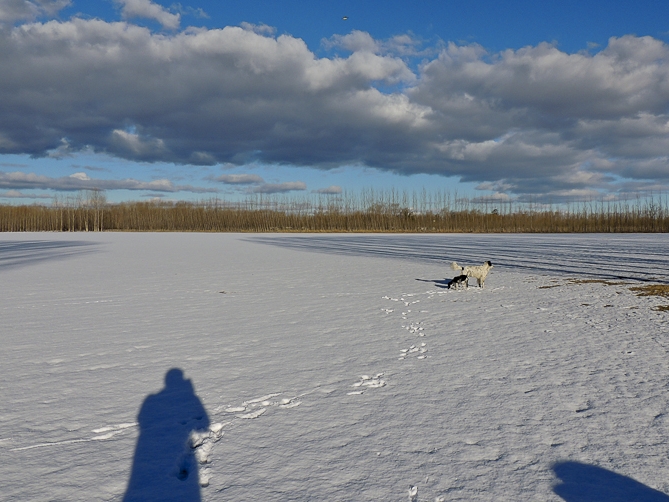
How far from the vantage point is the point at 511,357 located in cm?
434

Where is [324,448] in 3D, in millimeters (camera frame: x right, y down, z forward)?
(-54, 1143, 2699)

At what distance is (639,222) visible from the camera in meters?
43.0

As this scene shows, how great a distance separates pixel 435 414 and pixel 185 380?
2.10m

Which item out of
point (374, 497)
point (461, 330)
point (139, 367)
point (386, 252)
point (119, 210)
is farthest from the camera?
point (119, 210)

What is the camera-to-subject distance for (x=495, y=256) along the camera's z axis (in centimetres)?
1595

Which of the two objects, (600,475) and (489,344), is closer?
(600,475)

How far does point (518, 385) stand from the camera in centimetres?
359

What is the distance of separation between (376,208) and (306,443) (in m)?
57.0

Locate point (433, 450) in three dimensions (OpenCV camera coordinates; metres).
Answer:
(0.57, 1.13, 2.62)

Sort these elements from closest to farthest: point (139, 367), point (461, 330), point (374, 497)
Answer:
point (374, 497) < point (139, 367) < point (461, 330)

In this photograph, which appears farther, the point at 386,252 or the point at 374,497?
the point at 386,252

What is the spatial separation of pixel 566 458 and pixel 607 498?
34 cm

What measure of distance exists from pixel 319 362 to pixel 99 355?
2.19 m

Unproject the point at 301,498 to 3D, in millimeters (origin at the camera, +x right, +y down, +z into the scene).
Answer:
(-155, 1183, 2234)

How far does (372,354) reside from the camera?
14.9 ft

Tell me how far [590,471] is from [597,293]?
6.26m

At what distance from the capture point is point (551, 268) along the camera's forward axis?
11816mm

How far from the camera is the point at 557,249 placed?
63.1ft

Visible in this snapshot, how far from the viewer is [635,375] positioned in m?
3.72

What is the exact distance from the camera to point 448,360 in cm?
428

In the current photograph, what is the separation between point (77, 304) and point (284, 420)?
19.0 feet

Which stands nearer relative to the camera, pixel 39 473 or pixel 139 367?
pixel 39 473
